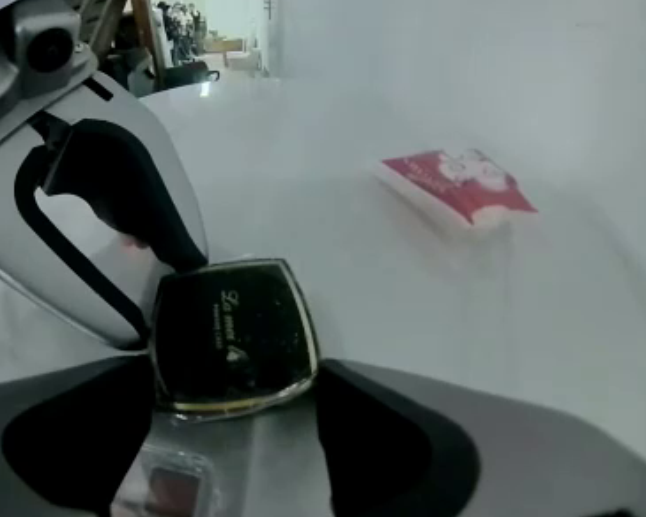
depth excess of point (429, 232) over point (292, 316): 0.080 meters
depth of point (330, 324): 0.129 meters
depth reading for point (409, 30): 0.449 meters
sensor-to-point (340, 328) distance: 0.129 meters
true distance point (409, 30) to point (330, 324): 0.617 meters
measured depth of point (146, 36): 1.407 meters
